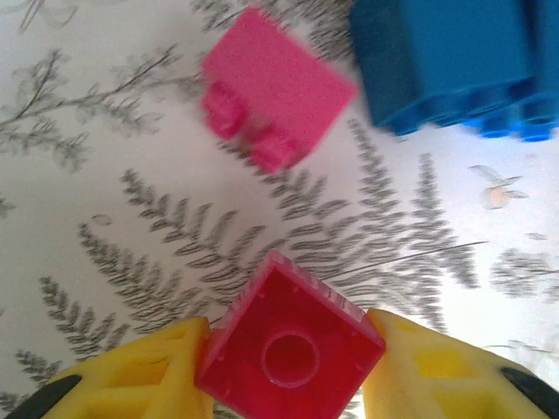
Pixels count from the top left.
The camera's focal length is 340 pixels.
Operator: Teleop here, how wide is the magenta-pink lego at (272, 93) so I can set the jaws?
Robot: Around 3.1 cm across.
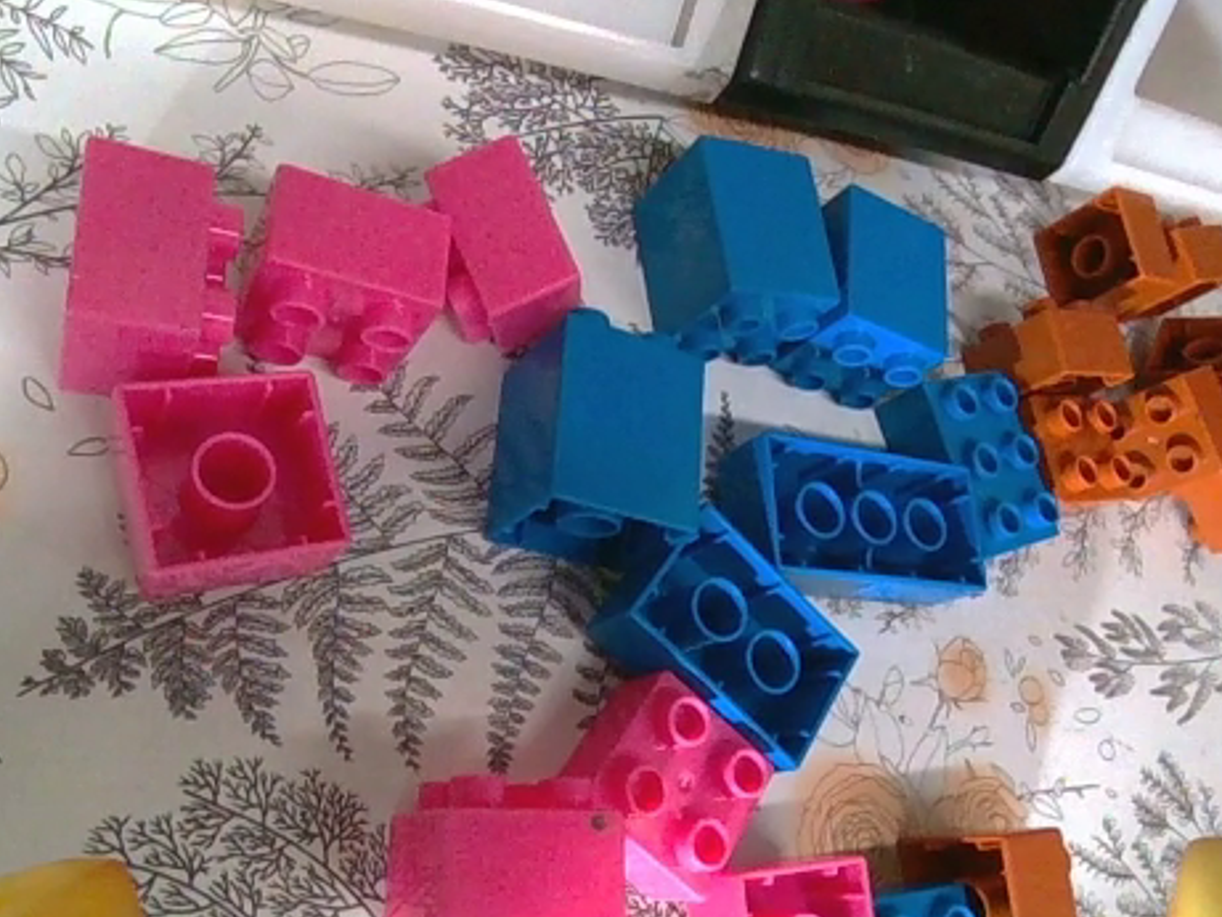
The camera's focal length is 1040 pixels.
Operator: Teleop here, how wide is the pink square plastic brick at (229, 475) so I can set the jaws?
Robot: Around 3.2 cm across.
